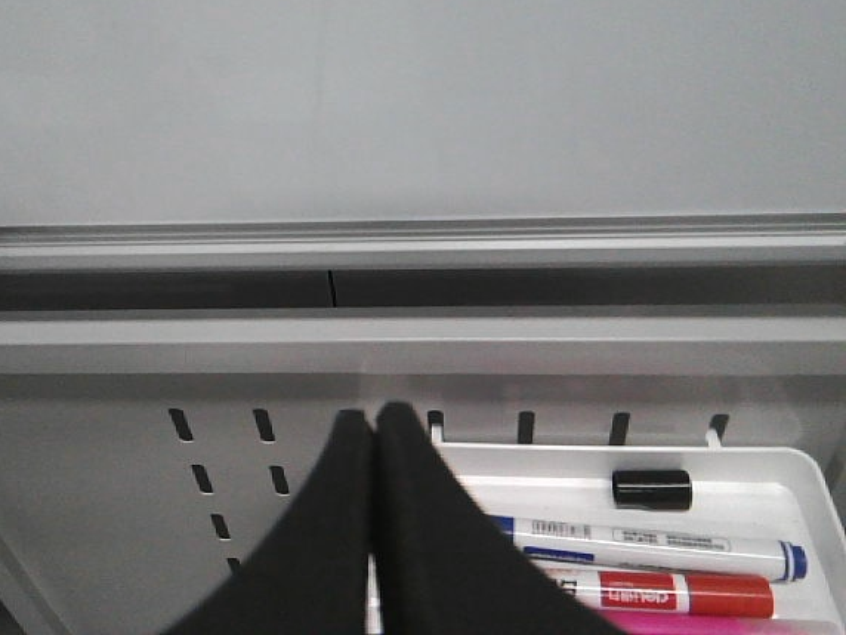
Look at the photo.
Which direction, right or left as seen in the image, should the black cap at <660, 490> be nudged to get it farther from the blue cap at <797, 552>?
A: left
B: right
A
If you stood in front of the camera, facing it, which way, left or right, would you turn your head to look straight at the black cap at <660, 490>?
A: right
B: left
B
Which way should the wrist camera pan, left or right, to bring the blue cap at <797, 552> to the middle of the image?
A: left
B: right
B
